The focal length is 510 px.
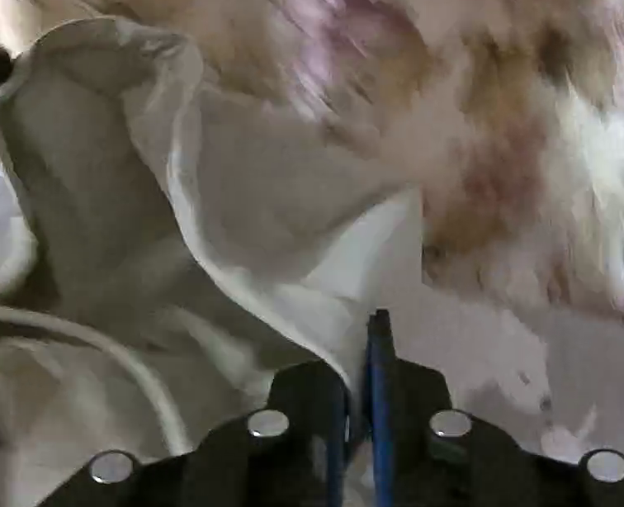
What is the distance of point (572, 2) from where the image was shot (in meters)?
0.261

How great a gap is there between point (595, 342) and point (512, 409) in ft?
0.238

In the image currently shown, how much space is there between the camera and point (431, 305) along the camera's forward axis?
0.974ft

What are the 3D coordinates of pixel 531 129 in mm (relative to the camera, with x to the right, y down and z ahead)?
(163, -90, 345)

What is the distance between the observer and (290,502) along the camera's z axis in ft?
0.223

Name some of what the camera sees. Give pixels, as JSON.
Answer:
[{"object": "white drawstring", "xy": [121, 352]}]

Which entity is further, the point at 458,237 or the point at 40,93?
the point at 458,237

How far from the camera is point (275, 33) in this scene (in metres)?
0.375

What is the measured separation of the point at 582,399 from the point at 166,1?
38.4 centimetres

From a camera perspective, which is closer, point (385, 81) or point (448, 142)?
point (385, 81)

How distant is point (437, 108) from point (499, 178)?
0.103m

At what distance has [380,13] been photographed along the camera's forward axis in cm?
26.1

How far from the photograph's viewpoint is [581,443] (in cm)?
23.4

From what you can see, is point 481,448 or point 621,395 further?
point 621,395

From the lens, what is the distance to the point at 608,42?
0.849 ft

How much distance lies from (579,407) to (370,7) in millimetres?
255

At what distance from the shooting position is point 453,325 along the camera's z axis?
288 mm

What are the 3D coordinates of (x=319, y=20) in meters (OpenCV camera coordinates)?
(0.003, -0.141, 0.288)
